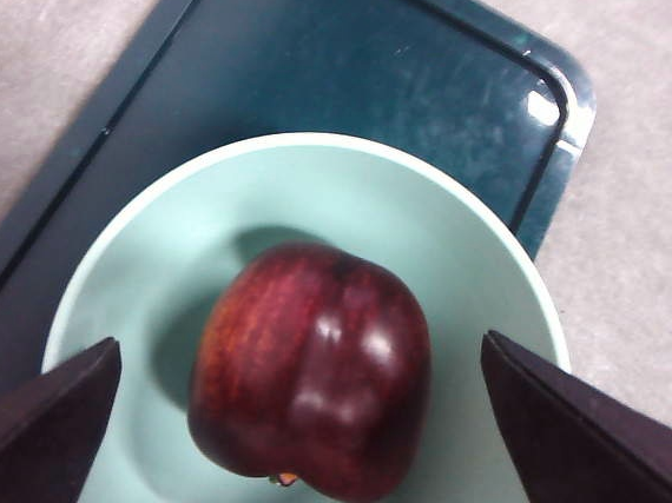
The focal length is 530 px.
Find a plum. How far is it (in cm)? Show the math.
Pixel: (313, 374)
Edge pixels: (200, 340), (427, 396)
Span in the image = √((427 - 200)² + (396 - 340)²) = 234 px
True span ≈ 6.2 cm
Distance = focal length · true span / span in the image = 530 · 6.2 / 234 = 14.0 cm
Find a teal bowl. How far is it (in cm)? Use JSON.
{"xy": [271, 191], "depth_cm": 16.3}
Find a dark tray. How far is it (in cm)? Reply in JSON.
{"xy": [330, 45], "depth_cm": 20.7}
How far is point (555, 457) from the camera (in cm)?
9.3
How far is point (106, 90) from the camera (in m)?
0.19
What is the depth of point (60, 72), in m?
0.19
